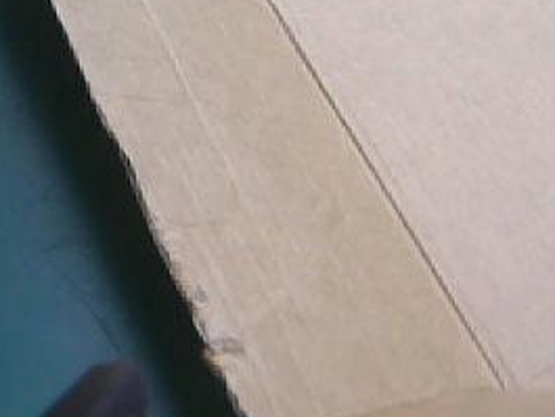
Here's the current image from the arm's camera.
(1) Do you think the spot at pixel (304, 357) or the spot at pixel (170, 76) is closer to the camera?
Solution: spot at pixel (304, 357)
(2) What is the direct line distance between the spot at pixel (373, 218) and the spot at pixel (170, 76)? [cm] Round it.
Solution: 8
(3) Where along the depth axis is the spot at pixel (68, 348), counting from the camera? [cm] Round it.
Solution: 29
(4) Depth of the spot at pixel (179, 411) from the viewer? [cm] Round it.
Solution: 29
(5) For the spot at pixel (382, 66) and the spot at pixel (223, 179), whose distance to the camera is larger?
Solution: spot at pixel (382, 66)
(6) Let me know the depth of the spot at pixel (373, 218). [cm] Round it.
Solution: 32
